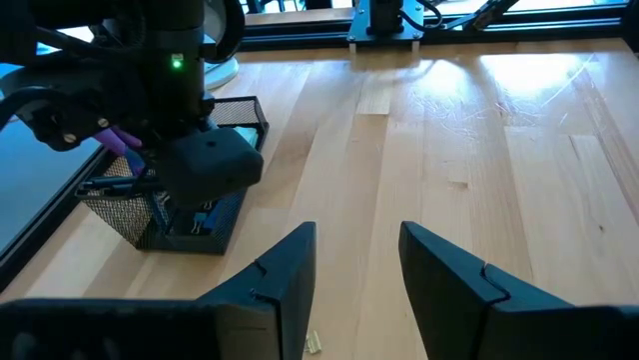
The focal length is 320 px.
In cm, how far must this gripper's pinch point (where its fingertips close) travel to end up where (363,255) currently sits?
20.9

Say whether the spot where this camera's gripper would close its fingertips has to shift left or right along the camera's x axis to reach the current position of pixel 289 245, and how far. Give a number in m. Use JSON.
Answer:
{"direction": "left", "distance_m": 0.019}

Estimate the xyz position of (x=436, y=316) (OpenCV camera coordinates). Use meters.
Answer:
(0.027, 0.031, 0.075)

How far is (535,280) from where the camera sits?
27.3cm

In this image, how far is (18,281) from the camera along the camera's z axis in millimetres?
343

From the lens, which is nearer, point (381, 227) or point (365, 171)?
point (381, 227)

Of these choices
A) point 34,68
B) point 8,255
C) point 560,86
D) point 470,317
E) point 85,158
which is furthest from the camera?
point 85,158

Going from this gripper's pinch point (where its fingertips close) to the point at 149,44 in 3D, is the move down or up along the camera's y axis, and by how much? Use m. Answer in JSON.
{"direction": "up", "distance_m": 0.100}

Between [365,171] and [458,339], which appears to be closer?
[458,339]

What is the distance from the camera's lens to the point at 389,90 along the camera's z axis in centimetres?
48.1

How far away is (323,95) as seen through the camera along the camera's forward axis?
0.497 meters

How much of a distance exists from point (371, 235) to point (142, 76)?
235 millimetres

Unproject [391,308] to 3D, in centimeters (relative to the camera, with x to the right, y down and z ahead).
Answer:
(5.9, 10.5, 27.4)

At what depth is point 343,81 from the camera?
0.515 meters

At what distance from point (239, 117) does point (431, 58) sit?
0.324m

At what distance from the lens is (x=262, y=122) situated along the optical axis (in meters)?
0.434

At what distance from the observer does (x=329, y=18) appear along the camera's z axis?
2.161ft

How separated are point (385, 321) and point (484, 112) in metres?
0.305

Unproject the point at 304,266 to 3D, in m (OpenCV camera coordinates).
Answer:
(-0.005, 0.021, 0.082)

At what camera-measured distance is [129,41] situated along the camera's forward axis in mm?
185

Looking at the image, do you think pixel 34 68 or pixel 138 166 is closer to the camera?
pixel 34 68

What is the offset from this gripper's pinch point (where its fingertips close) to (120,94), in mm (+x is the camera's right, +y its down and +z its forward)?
(-129, -72, 80)

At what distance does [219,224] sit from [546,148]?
1.228 ft

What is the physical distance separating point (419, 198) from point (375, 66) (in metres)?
0.280

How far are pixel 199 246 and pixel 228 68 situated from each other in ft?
1.215

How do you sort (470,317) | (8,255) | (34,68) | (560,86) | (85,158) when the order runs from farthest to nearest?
(85,158), (560,86), (8,255), (34,68), (470,317)

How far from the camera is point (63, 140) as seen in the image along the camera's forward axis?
179 millimetres
